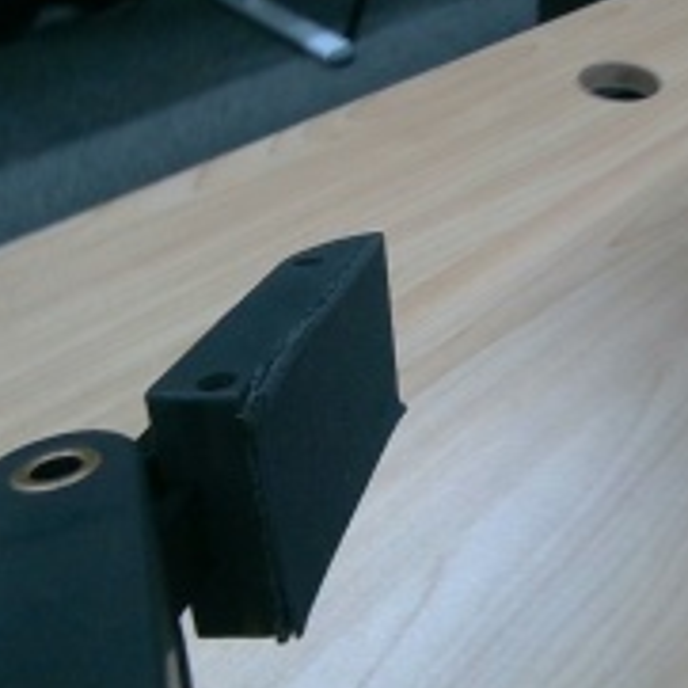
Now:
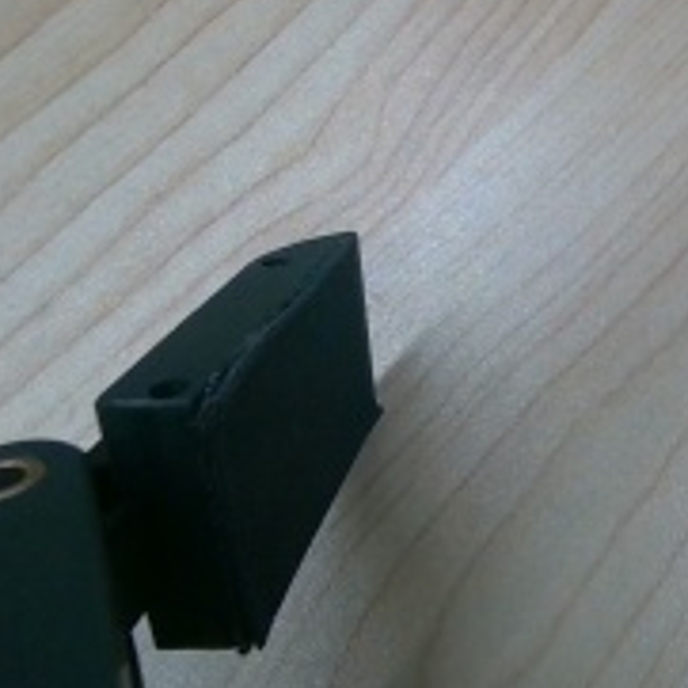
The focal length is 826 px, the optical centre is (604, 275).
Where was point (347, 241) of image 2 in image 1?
on the gripper
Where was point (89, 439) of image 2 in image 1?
on the gripper
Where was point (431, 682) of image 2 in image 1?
out of view
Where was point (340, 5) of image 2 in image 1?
out of view
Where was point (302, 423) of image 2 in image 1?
on the gripper
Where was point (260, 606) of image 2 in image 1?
on the gripper
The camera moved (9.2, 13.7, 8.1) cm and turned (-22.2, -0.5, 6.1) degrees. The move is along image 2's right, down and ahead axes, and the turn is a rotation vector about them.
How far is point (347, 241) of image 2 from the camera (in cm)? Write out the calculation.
Match in image 1: it moves with the camera, so can't triangulate
Depth ~ 8.8 cm
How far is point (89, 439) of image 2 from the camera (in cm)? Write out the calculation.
Match in image 1: it moves with the camera, so can't triangulate
Depth ~ 10.1 cm
